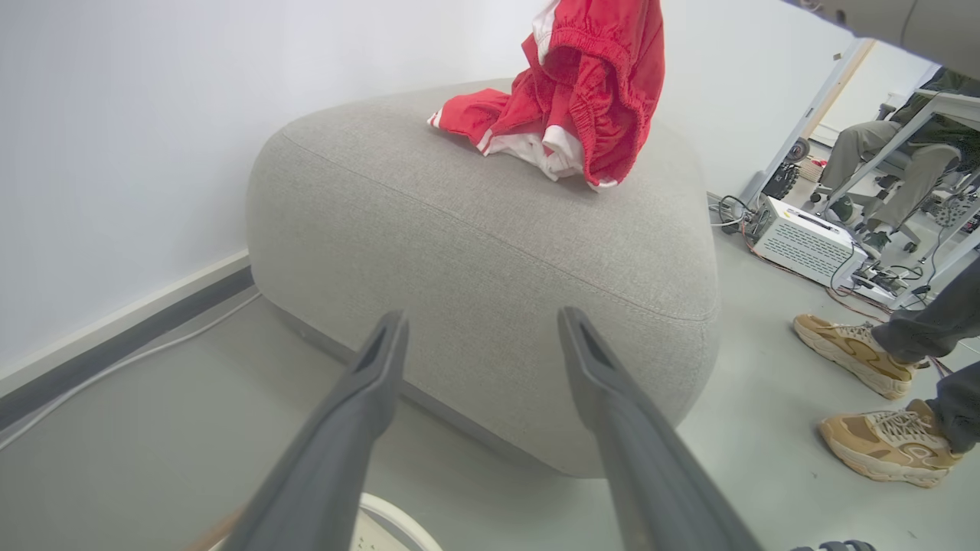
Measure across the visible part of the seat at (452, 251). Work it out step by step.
True size ≈ 51.9 cm
Edge pixels: (248, 192), (720, 329)
Size in pixels = √((720 − 248)² + (329 − 192)²) = 491 px
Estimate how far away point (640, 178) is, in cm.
46.8
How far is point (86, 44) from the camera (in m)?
0.310
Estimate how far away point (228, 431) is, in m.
0.451
